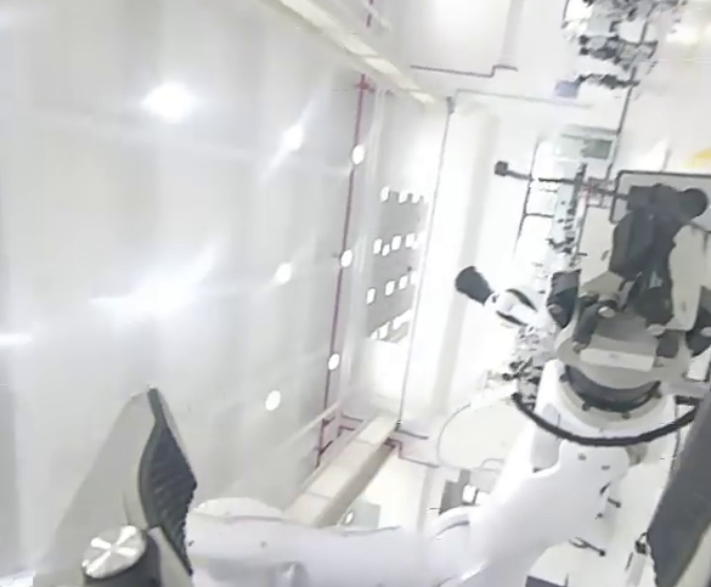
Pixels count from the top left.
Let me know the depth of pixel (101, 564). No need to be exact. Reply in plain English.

Pixel (101, 564) sits 3 inches from the camera.

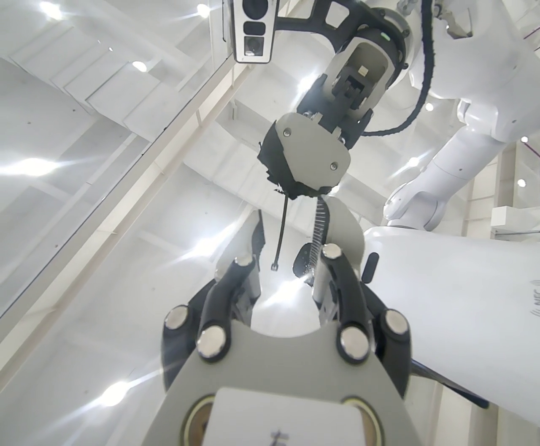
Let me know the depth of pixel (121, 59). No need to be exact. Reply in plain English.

Pixel (121, 59) sits 166 inches from the camera.

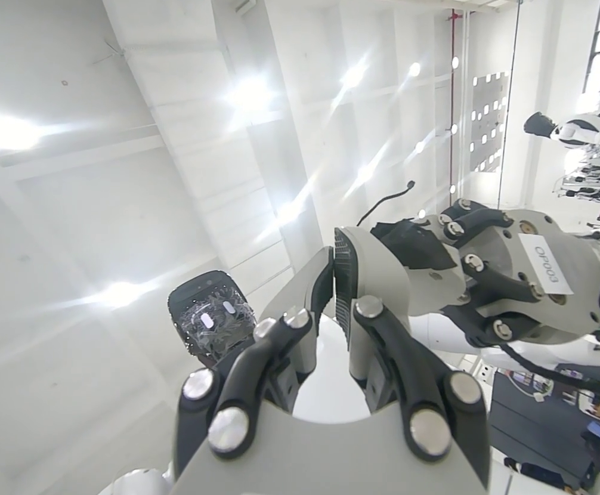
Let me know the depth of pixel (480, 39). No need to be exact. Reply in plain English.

Pixel (480, 39) sits 219 inches from the camera.

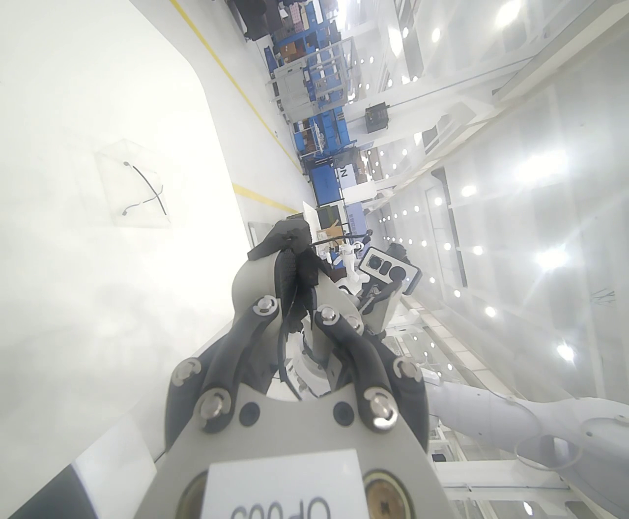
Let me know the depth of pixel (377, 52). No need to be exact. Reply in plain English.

Pixel (377, 52) sits 197 inches from the camera.

